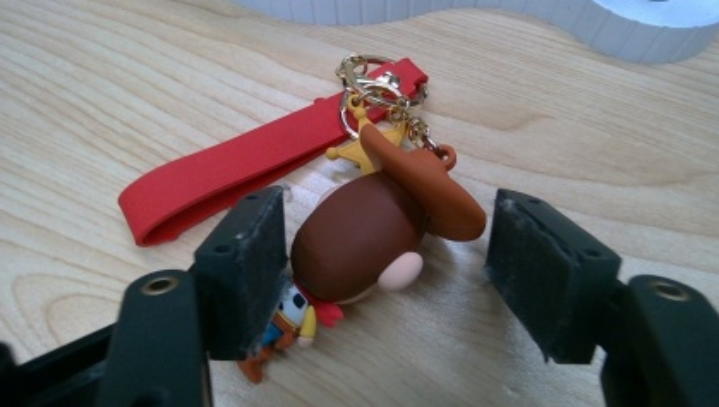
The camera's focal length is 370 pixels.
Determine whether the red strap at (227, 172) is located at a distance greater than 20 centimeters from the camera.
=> No
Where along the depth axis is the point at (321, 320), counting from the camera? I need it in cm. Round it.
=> 8 centimeters
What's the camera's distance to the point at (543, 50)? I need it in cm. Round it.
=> 15 centimeters
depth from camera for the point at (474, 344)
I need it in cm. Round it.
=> 10 centimeters
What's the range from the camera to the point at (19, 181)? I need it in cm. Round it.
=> 13 centimeters
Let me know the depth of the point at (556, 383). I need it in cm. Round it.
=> 9 centimeters
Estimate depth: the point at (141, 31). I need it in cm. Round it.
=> 16 centimeters
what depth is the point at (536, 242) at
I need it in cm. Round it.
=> 7 centimeters
